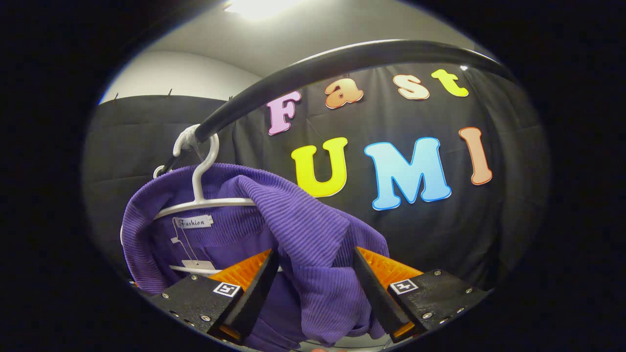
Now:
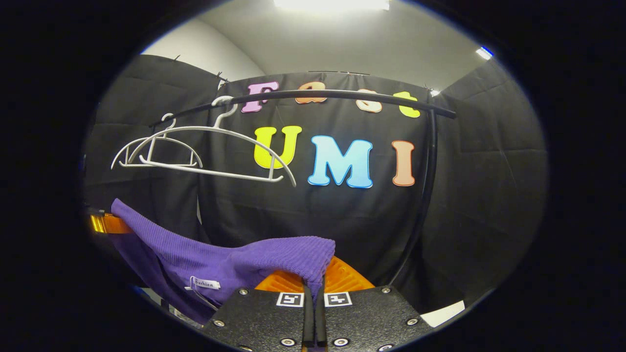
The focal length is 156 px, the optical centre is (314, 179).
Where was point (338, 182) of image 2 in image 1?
[411, 199]
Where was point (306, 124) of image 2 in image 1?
[350, 132]
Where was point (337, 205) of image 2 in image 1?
[413, 228]
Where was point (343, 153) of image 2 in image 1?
[409, 160]
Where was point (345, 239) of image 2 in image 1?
[424, 261]
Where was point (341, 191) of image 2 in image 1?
[415, 210]
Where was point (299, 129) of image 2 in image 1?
[344, 140]
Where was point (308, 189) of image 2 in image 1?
[374, 217]
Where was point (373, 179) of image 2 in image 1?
[451, 185]
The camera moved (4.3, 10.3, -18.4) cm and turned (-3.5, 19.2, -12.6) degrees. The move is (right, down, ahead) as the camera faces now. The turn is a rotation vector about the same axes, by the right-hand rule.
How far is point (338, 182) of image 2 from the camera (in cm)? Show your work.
Match in image 1: (411, 199)
Lens distortion: too large to triangulate
Depth ≈ 84.4 cm
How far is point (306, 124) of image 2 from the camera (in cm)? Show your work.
Match in image 1: (350, 132)
Lens distortion: too large to triangulate
Depth ≈ 88.4 cm
